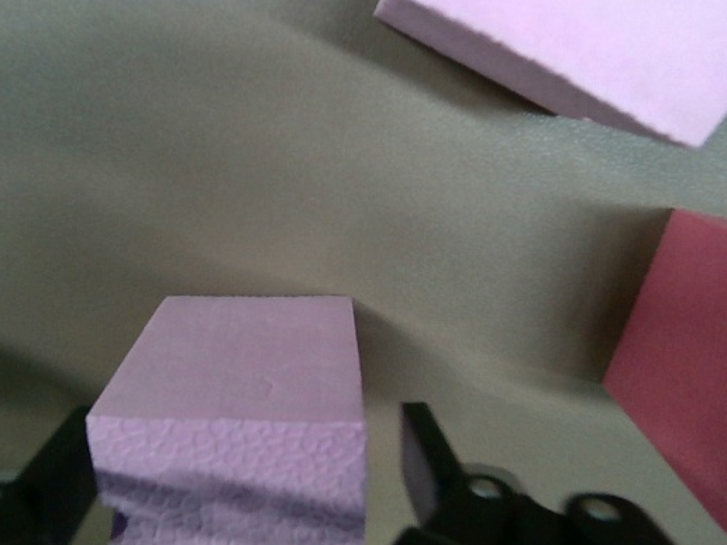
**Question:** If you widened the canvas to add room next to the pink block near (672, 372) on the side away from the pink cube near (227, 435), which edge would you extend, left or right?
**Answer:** right

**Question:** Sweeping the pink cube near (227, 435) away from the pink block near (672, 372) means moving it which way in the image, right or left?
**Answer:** left

